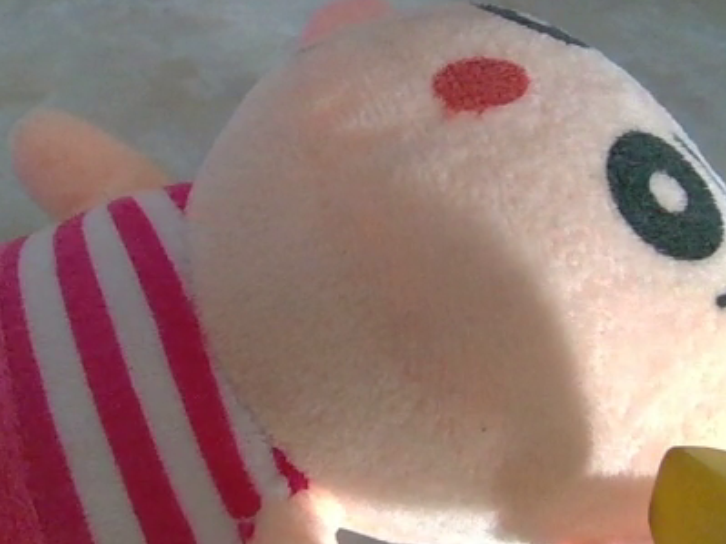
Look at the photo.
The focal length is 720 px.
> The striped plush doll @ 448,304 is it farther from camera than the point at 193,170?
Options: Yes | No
No
